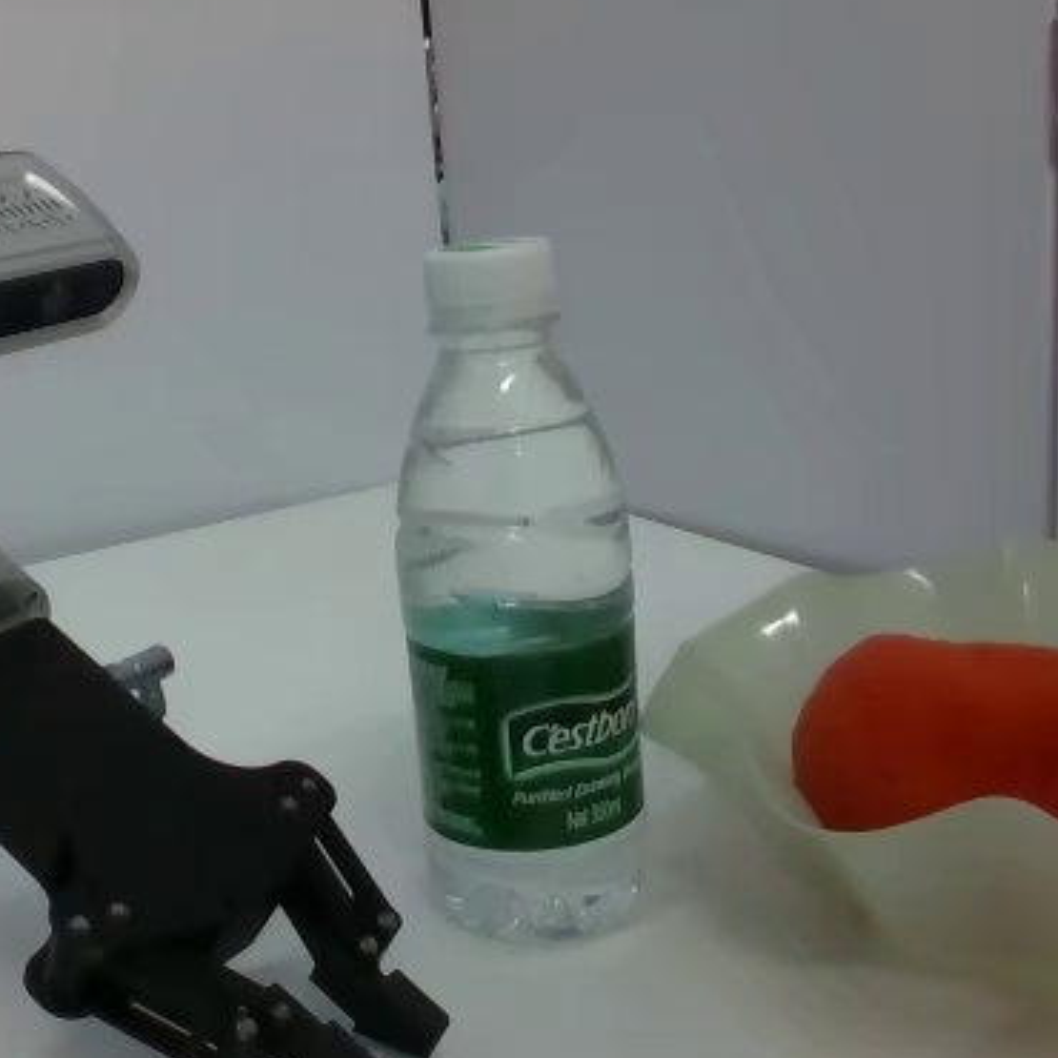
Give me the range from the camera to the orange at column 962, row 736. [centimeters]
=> The depth is 42.1 cm.
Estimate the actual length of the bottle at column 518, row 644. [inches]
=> About 6.9 in, I think.
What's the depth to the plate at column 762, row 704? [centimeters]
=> Looks like 49.6 cm.
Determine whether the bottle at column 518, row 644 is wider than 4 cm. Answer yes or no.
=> yes
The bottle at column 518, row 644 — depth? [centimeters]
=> Approximately 42.2 cm.
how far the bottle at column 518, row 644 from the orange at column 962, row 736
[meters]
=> My estimate is 0.109 m.
